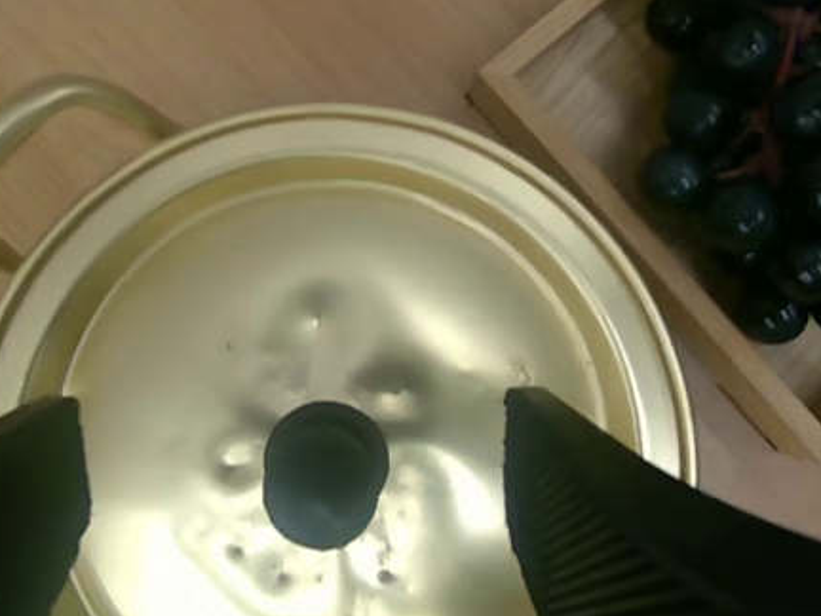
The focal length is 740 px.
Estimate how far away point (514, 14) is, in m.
0.258
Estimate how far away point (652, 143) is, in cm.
24.7
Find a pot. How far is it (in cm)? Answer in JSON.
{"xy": [46, 350], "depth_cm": 17.4}
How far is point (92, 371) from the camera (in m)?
0.179
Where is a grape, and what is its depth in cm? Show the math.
Position in the image: (795, 122)
Edges: (813, 75), (813, 143)
Span in pixels = 143 - 75 = 68 px
Actual span ≈ 1.9 cm
Depth = focal length * actual span / span in pixels = 740 * 1.9 / 68 = 20.7 cm
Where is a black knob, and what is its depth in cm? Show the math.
Position in the image: (325, 472)
Edges: (325, 402), (325, 550)
Span in pixels = 550 - 402 = 148 px
Actual span ≈ 3.0 cm
Depth = focal length * actual span / span in pixels = 740 * 3.0 / 148 = 15.0 cm
